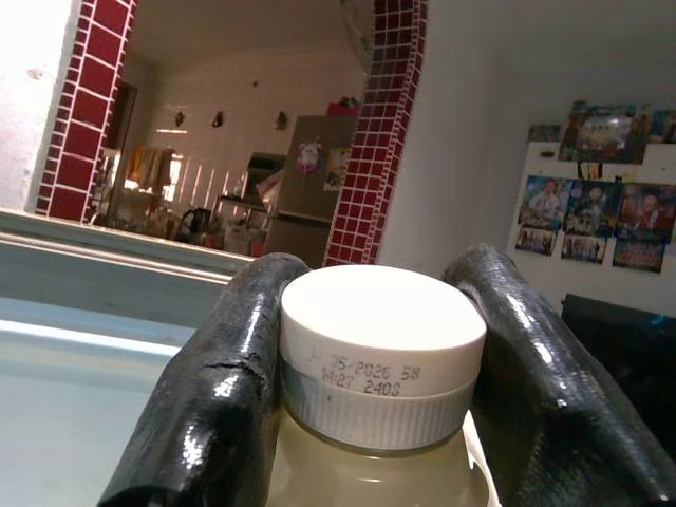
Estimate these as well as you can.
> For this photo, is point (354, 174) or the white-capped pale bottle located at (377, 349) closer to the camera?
The closer one is the white-capped pale bottle located at (377, 349).
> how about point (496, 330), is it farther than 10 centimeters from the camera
no
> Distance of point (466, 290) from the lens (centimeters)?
Roughly 8.1 centimeters from the viewpoint.
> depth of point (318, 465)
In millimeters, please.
Approximately 67 millimeters.
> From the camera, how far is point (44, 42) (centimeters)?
Estimated at 64.2 centimeters.
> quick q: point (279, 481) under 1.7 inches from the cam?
no
